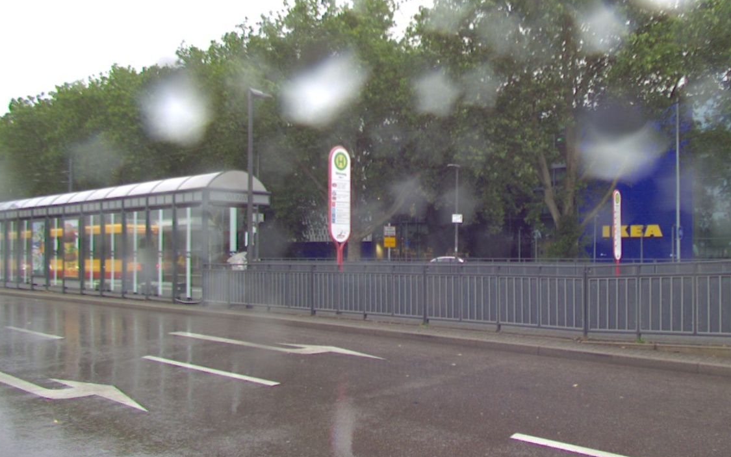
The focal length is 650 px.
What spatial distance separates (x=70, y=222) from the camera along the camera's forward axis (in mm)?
20850

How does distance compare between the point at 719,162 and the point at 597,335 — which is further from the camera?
the point at 719,162

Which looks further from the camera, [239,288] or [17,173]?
[17,173]

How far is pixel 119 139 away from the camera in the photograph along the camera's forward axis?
5690cm

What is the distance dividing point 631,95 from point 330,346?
20.6 metres

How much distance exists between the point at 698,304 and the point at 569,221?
2827 cm

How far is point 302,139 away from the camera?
42.0 meters

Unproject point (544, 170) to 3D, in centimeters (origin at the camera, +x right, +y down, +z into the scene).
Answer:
(995, -312, 3512)

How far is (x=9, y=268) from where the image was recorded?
80.8 feet

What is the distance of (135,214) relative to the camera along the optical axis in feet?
58.6

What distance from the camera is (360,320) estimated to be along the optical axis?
37.3 feet

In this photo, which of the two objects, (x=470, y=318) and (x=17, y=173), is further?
(x=17, y=173)

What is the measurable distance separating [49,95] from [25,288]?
53.2m

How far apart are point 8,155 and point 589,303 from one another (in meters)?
67.4

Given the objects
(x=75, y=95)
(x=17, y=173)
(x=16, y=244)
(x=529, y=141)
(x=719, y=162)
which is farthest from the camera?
(x=17, y=173)

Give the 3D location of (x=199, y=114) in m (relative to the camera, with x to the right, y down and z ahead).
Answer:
(-9.96, -6.75, 40.91)

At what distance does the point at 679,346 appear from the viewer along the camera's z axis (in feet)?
23.7

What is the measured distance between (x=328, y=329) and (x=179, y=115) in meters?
36.6

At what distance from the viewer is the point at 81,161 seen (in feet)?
201

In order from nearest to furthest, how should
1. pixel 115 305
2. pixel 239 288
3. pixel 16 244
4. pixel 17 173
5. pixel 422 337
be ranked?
pixel 422 337 < pixel 239 288 < pixel 115 305 < pixel 16 244 < pixel 17 173

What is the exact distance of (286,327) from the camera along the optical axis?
11.7 metres

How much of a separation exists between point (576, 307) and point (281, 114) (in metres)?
35.5

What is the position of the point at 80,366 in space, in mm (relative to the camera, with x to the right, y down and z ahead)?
(-8367, 3979, 20185)
